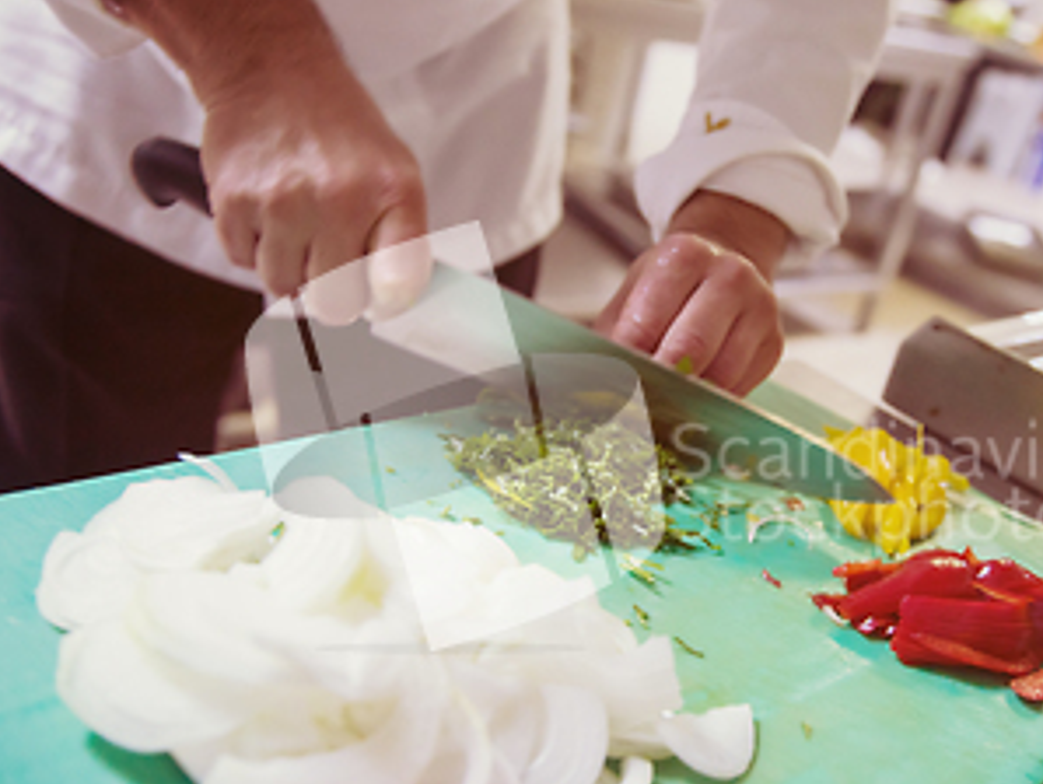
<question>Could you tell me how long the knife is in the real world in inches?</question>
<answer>Roughly 13.1 in.</answer>
